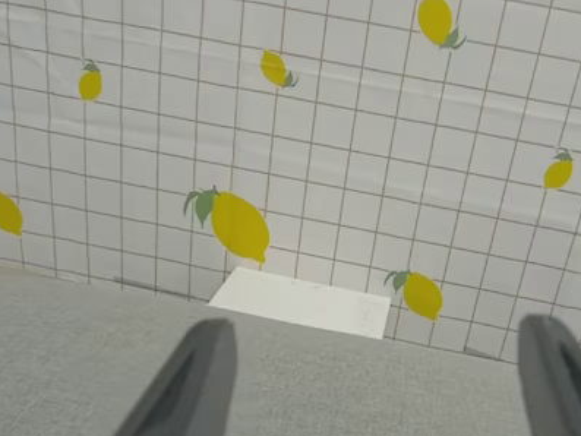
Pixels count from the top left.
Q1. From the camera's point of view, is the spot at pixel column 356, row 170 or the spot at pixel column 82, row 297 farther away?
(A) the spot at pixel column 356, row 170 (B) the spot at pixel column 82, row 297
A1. (A)

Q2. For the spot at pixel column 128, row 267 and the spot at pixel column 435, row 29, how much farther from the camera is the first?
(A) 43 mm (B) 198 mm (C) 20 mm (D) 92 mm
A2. (B)

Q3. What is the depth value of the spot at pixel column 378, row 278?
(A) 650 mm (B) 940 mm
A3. (B)

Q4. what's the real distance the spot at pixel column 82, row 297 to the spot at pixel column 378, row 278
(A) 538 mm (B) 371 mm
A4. (A)

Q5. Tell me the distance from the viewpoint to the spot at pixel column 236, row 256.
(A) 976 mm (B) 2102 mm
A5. (A)

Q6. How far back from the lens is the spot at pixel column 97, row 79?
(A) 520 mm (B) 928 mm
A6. (B)

